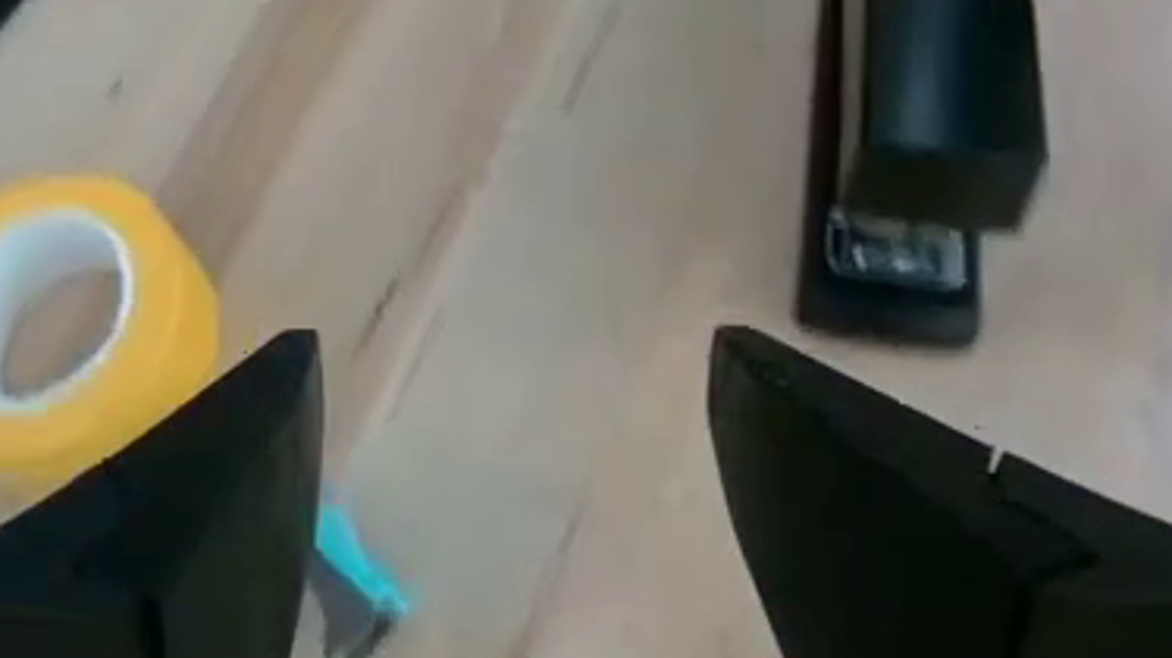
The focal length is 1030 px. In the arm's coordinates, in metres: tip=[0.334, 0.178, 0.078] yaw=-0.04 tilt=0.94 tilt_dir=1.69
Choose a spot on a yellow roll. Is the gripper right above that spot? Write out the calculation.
Yellow roll: at (51, 318)
Going straight down, the gripper lands at: (604, 571)
Gap right in the picture ≈ -0.115 m
Gap up in the picture ≈ 0.057 m
Picture right, in the arm's axes = (cos(yaw), sin(yaw)) = (cos(-0.04), sin(-0.04)) = (0.999, -0.040)
Picture up, in the arm's axes = (-sin(yaw), cos(yaw)) = (0.040, 0.999)
Move = gap right × picture right + gap up × picture up = -0.115 × (0.999, -0.040) + 0.057 × (0.040, 0.999) = (-0.113, 0.062) m
Target = tip + move = (0.334, 0.178) + (-0.113, 0.062) = (0.221, 0.240) m
Length of the move = √((-0.113)² + 0.062²) = 0.129 m
Lined up (within 0.02 m)? 0.129 ≥ 0.02, so no
